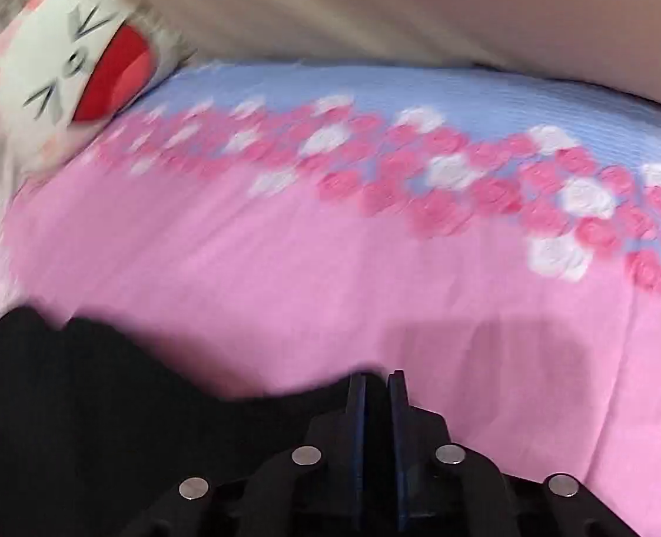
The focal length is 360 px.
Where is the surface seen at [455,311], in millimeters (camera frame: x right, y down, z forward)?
(55, 19, 153)

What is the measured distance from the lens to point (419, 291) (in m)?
0.163

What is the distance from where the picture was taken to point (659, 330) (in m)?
0.115

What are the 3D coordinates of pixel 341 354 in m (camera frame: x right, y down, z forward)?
(0.004, 0.038, 0.155)

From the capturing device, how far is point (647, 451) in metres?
0.089

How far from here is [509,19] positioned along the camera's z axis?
201 mm

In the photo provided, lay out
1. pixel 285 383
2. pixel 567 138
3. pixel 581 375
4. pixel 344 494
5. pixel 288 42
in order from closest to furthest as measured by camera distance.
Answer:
pixel 344 494
pixel 581 375
pixel 285 383
pixel 567 138
pixel 288 42

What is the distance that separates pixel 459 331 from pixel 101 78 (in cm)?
60.3

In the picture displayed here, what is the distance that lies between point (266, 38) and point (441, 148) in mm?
238

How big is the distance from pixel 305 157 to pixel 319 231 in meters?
0.069

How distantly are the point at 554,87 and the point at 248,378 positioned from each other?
0.300 meters

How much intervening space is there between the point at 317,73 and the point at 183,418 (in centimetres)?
30.5

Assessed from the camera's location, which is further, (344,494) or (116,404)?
(116,404)

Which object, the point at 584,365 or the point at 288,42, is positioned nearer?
the point at 584,365

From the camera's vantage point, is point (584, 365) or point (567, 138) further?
point (567, 138)

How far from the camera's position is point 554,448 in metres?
0.107

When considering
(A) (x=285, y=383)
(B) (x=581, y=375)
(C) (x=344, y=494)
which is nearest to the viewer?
(C) (x=344, y=494)

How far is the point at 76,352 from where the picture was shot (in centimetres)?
18.9

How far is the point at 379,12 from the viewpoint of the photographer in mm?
251

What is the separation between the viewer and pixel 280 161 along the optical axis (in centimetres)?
24.4

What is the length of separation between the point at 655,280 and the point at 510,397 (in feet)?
0.340

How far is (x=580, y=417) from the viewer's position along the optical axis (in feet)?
0.360

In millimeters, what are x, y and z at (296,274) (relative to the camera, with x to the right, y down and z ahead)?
(-18, 3, 186)
